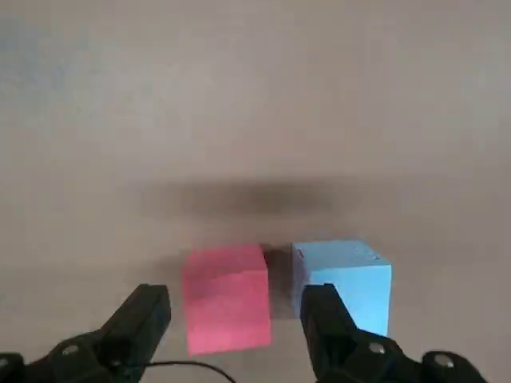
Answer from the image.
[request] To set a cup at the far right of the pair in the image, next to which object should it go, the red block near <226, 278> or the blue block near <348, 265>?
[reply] the blue block
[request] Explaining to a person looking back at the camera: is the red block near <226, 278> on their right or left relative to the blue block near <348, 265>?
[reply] right
